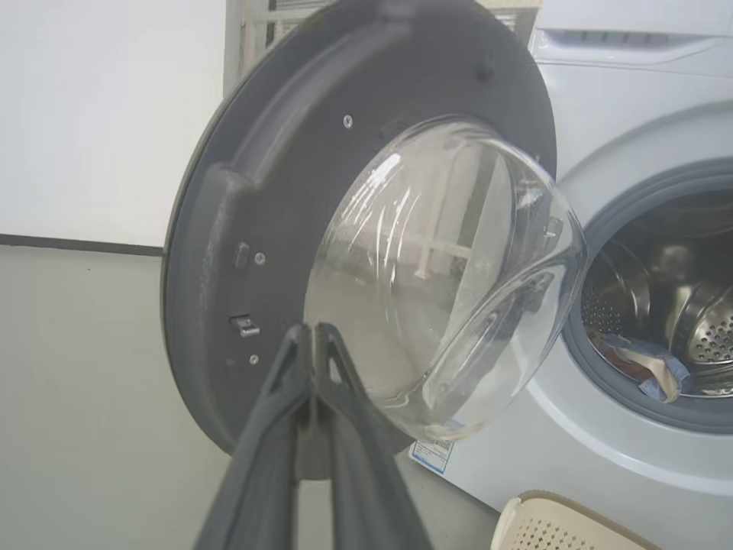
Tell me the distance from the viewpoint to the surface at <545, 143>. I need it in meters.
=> 0.429 m
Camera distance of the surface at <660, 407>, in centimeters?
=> 53.2 cm
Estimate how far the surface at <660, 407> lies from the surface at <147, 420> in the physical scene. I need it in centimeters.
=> 87.5 cm
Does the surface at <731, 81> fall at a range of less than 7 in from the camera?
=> nope
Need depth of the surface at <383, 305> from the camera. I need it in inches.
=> 10.1 in
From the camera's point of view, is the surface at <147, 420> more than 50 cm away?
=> yep
